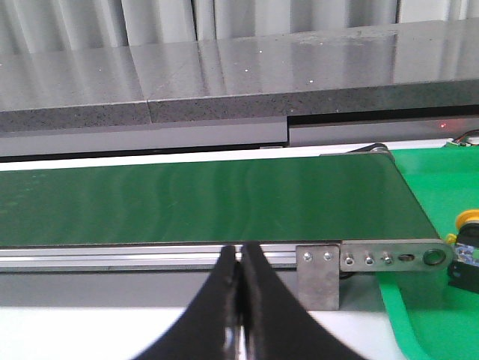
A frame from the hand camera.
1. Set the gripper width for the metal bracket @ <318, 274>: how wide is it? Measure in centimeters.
Something like 3.3 centimeters.
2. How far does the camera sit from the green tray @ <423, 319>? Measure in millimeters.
It's about 299 millimeters away.
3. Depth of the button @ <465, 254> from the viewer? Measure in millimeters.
Around 318 millimeters.
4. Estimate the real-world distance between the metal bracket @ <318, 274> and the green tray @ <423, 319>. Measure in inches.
Estimated: 3.6 inches.
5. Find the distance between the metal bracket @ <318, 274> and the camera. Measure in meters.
I'd estimate 0.300 meters.
